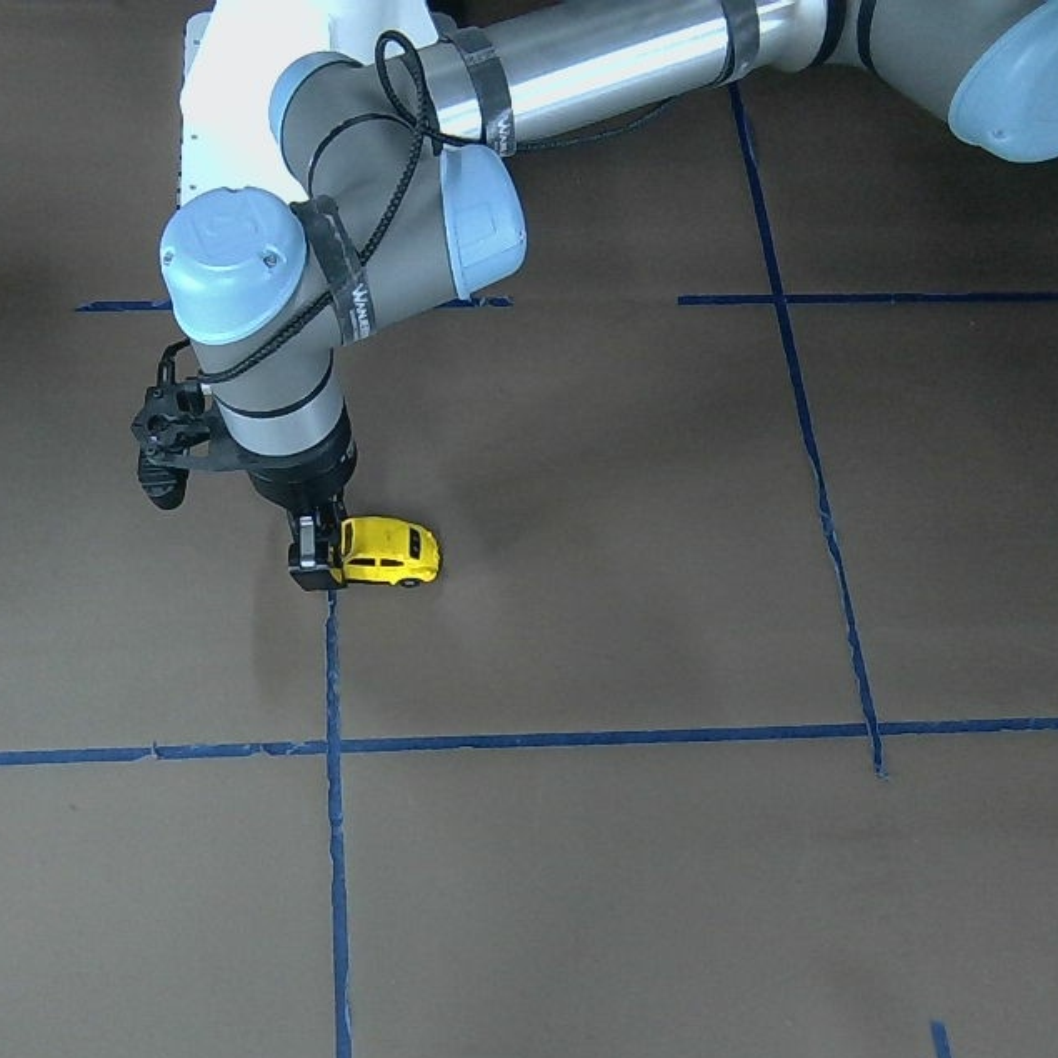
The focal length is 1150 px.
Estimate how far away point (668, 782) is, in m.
0.833
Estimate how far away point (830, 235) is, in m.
1.053
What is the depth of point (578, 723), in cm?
84.9
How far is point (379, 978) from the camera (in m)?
0.771
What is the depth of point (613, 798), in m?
0.824
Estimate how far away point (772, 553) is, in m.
0.915
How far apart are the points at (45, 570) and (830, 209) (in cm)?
76.9
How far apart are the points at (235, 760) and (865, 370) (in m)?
0.627
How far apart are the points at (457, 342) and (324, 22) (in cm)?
27.0
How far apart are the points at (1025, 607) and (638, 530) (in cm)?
30.6
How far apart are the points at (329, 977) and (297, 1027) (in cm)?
3.7
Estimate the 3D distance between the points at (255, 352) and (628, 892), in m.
0.448
